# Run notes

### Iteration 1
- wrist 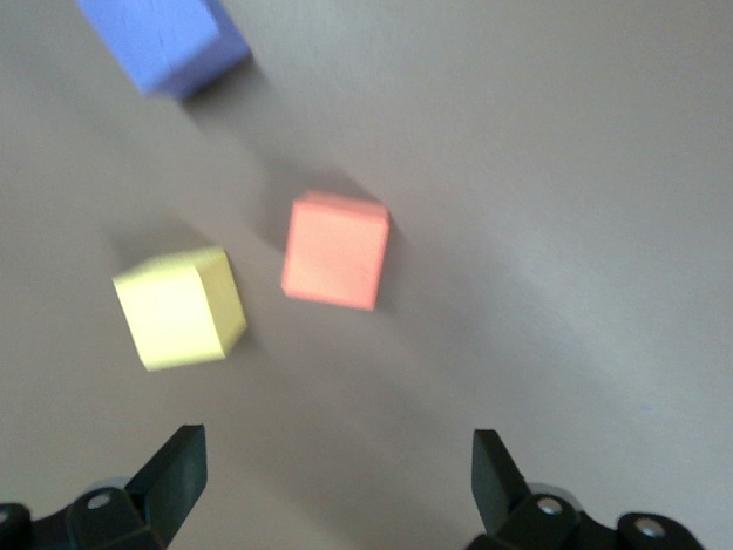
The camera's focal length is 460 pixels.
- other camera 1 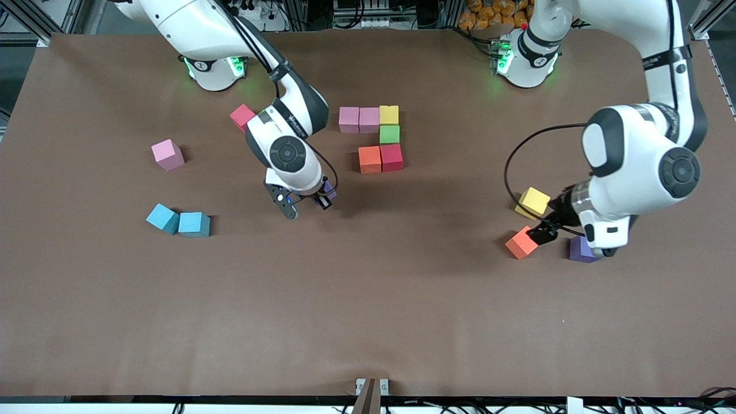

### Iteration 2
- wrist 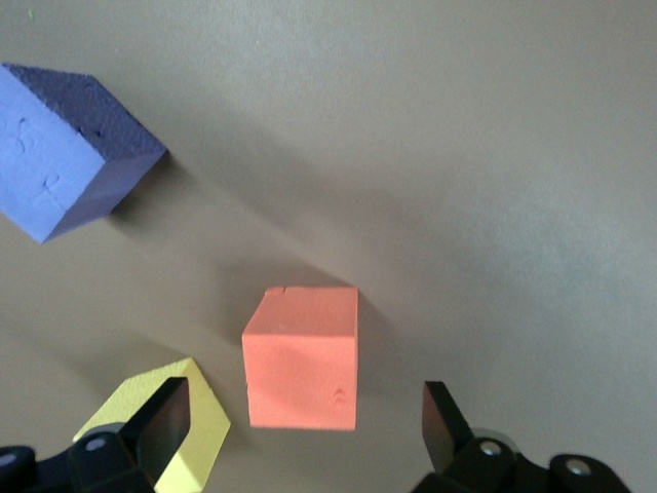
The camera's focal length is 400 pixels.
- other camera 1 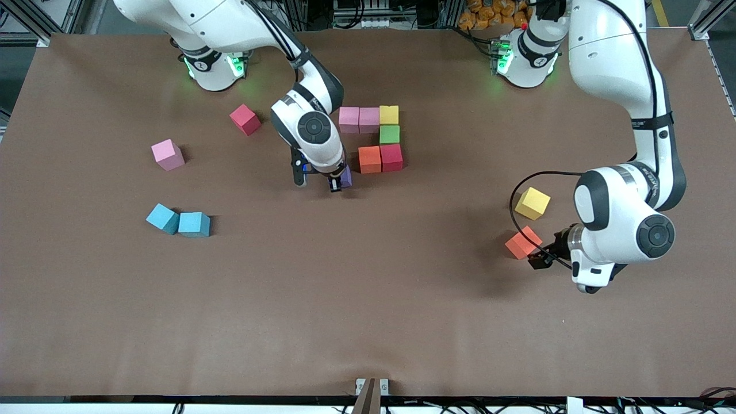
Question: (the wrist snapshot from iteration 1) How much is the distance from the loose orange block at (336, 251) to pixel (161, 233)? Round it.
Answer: about 0.15 m

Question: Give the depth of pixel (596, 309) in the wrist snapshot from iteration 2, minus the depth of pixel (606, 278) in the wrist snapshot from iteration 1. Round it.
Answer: -0.10 m

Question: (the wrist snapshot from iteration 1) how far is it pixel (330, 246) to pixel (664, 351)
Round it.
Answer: about 0.30 m

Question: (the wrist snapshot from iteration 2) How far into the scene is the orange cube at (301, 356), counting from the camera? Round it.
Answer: about 0.21 m

